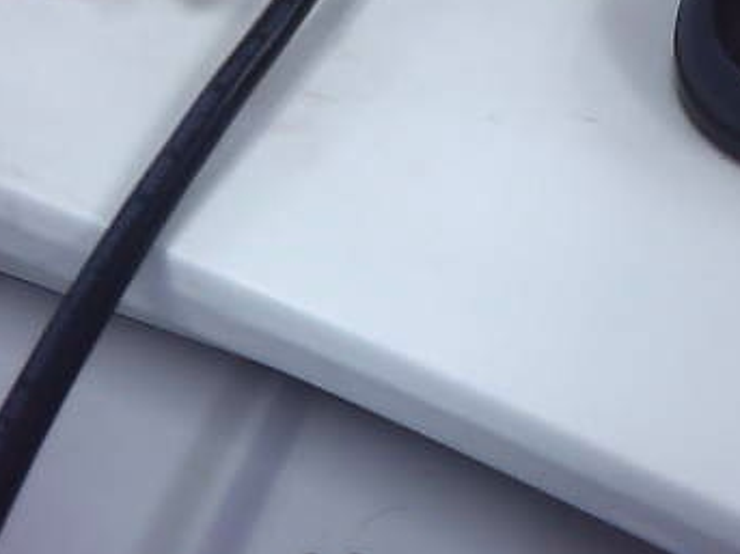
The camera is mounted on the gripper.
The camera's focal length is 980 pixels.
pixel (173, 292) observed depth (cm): 14.8
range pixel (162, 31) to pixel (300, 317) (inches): 2.4
